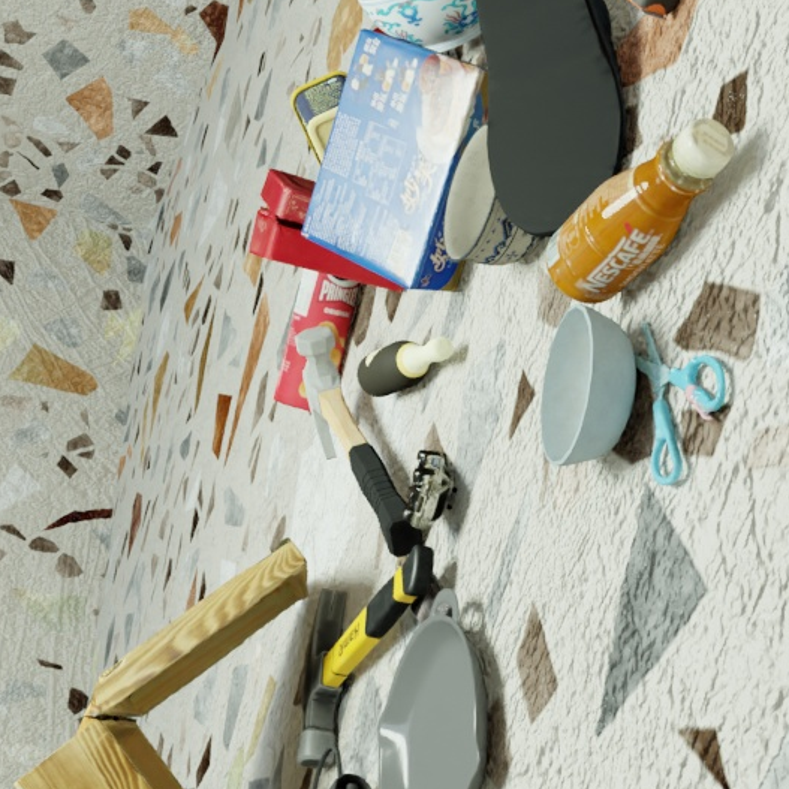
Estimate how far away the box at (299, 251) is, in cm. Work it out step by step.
Edges: (248, 249), (402, 288)
Physical span ~ 16.7 cm
Span in pixels = sqrt((402 - 248)**2 + (288 - 249)**2) = 159 px
Focal length ~ 1370 px
Distance from the camera = focal length * physical span / span in pixels = 1370 * 16.7 / 159 = 143.9 cm
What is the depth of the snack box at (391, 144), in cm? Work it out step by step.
Edges: (435, 52), (373, 273)
Physical span ~ 21.0 cm
Span in pixels = sqrt((435 - 373)**2 + (273 - 52)**2) = 230 px
Distance from the camera = focal length * physical span / span in pixels = 1370 * 21.0 / 230 = 125.1 cm
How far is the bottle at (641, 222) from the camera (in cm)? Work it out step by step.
Edges: (560, 290), (724, 126)
Physical span ~ 14.7 cm
Span in pixels = sqrt((724 - 560)**2 + (290 - 126)**2) = 232 px
Distance from the camera = focal length * physical span / span in pixels = 1370 * 14.7 / 232 = 86.8 cm
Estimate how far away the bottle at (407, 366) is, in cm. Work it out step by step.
Edges: (360, 385), (450, 340)
Physical span ~ 9.3 cm
Span in pixels = sqrt((450 - 360)**2 + (385 - 340)**2) = 101 px
Distance from the camera = focal length * physical span / span in pixels = 1370 * 9.3 / 101 = 126.1 cm
